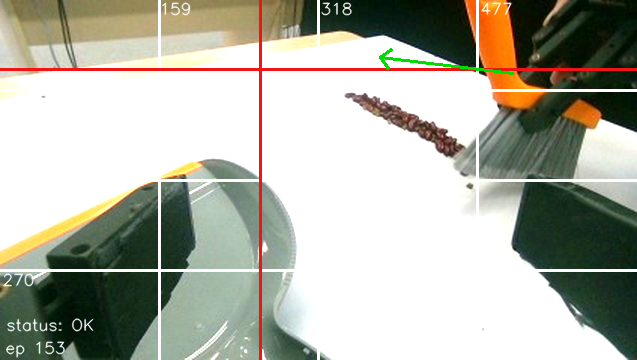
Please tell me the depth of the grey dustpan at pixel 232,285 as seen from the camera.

191 mm.

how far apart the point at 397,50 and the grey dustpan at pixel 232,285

570 mm.

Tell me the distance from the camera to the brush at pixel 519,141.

252 mm.

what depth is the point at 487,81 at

559 mm.

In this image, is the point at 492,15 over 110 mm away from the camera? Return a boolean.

True

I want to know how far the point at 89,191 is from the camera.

230 mm.

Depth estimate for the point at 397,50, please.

624 mm.

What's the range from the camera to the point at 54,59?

1220 mm.

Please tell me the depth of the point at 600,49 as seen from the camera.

225 mm.

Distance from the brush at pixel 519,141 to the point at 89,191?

322 mm.

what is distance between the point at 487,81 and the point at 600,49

356 mm.

